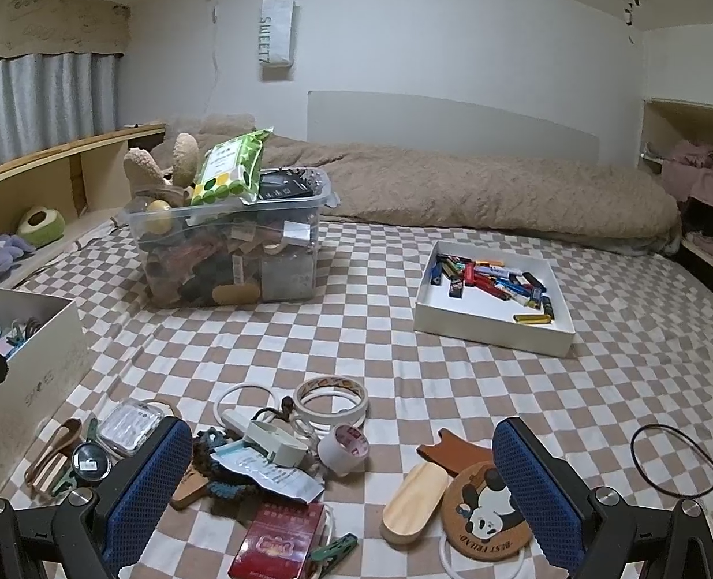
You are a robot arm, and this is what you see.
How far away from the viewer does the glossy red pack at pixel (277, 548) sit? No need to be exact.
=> I'd say 0.22 metres.
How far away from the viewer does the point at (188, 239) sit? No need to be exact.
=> I'd say 0.56 metres.
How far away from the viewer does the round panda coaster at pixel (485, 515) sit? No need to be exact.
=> I'd say 0.26 metres.
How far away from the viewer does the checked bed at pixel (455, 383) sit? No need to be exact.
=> I'd say 0.46 metres.
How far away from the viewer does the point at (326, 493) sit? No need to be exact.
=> I'd say 0.30 metres.
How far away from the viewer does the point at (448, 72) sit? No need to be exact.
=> I'd say 1.10 metres.
